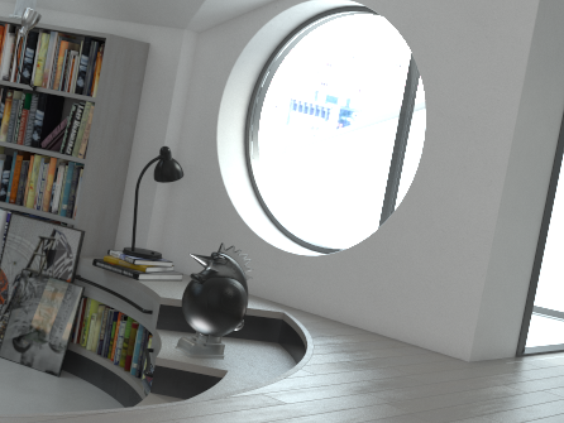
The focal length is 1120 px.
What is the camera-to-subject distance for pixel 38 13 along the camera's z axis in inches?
266

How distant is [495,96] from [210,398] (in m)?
2.45

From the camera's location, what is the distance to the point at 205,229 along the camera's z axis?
6823mm

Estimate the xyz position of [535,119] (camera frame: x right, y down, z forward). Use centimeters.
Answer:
(131, -48, 574)

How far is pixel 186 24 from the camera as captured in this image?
6773mm

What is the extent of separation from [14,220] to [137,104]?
105 cm

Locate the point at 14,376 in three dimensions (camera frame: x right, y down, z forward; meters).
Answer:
(-1.54, 0.95, 6.49)

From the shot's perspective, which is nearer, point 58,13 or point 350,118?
point 58,13

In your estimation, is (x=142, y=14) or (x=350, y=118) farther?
(x=350, y=118)

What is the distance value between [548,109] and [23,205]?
3.33m

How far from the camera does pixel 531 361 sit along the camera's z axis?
19.7 ft

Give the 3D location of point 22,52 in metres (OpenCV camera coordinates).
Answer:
(-1.64, -1.00, 7.08)

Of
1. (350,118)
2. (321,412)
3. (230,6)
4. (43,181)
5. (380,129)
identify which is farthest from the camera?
(350,118)

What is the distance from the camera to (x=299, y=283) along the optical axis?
6.36 metres

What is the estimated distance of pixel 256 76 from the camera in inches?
274

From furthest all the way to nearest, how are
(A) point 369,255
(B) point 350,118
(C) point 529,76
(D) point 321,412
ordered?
(B) point 350,118
(A) point 369,255
(C) point 529,76
(D) point 321,412

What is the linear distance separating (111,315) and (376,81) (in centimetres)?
3087

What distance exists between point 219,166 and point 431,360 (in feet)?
6.43

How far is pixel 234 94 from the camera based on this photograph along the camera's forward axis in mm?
6870

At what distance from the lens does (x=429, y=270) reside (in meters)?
5.84

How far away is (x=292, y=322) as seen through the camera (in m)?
5.97

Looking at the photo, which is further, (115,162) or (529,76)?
(115,162)

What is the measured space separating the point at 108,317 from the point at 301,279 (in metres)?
1.18
